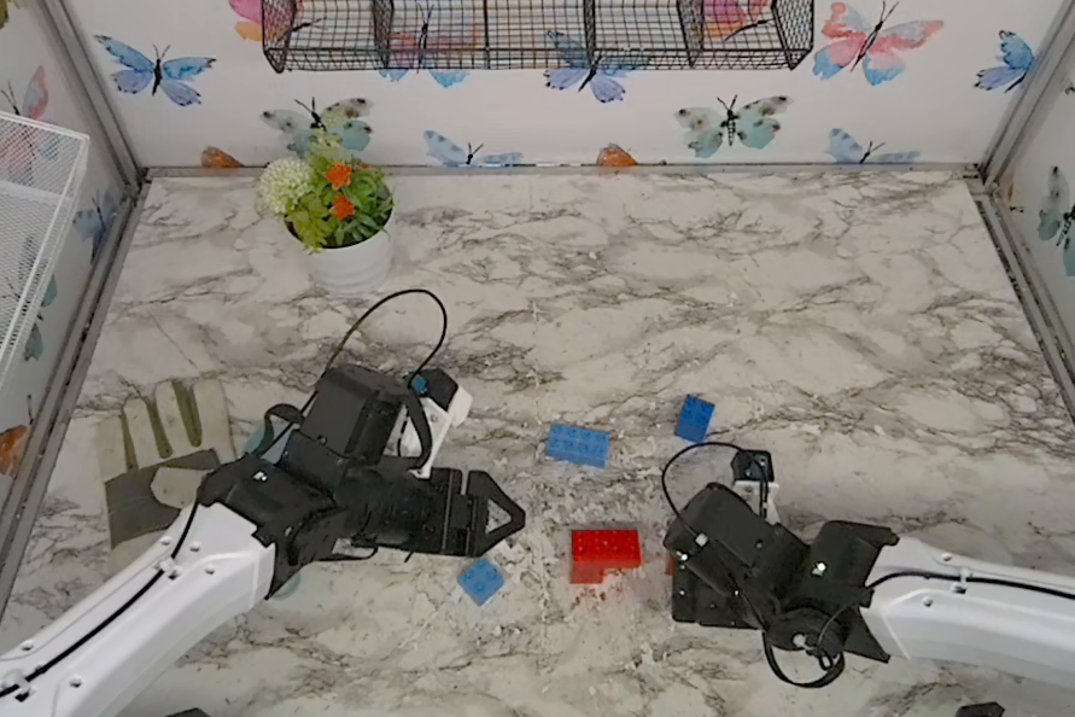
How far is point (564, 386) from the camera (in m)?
1.028
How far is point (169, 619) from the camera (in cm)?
50.1
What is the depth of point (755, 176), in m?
1.239
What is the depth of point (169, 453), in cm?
95.5
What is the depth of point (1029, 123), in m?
1.179
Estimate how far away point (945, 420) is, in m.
0.993
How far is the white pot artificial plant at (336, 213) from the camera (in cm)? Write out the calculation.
Opposite edges: (292, 243), (381, 183)
Actual size: about 11.5 cm
Size in the image = sqrt((381 - 292)^2 + (243 - 183)^2) = 107 px
Focal length: about 910 px
Distance from the camera = focal length * actual size / size in the image = 910 * 11.5 / 107 = 97.8 cm
